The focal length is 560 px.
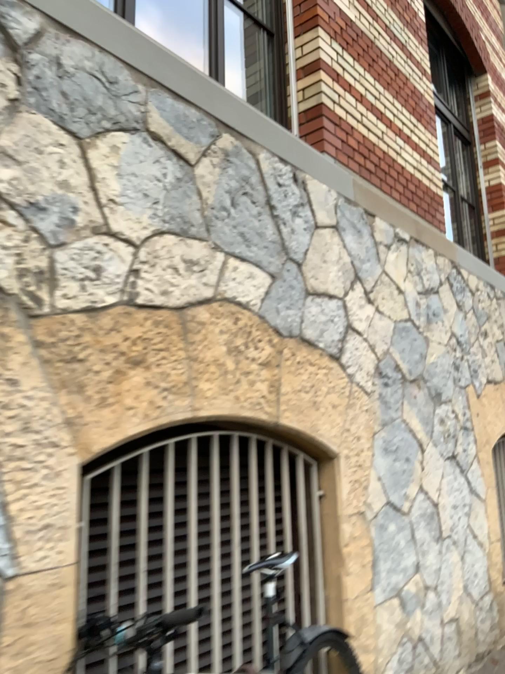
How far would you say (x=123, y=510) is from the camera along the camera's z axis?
1965 mm

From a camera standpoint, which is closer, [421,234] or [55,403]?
[55,403]

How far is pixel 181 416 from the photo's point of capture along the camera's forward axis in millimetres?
1875

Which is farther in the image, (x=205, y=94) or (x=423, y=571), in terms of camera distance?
(x=423, y=571)

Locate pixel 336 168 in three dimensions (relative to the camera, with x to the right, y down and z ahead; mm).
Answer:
(443, -838, 2932)

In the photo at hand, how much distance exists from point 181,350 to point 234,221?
2.02 feet

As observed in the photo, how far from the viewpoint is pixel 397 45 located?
4.17m

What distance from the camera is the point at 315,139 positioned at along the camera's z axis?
3.24 meters

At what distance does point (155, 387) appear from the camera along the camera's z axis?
1813mm

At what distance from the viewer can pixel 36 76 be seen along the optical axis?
64.8 inches

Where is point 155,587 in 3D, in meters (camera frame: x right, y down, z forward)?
(-0.34, 0.92, 2.01)

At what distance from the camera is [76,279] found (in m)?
1.64

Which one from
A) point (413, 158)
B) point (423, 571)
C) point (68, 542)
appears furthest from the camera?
point (413, 158)

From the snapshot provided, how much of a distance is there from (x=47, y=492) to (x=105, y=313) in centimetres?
54

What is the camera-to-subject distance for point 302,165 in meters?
2.71

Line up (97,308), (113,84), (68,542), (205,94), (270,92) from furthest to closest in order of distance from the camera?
(270,92)
(205,94)
(113,84)
(97,308)
(68,542)

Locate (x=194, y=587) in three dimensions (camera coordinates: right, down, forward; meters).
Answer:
(-0.20, 0.92, 2.01)

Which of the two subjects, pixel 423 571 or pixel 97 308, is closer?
pixel 97 308

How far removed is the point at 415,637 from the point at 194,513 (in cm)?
164

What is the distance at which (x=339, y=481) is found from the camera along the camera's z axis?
8.25ft

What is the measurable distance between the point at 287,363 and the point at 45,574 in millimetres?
1229

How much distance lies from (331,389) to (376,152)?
5.95 ft

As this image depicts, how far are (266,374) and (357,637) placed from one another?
4.17 feet
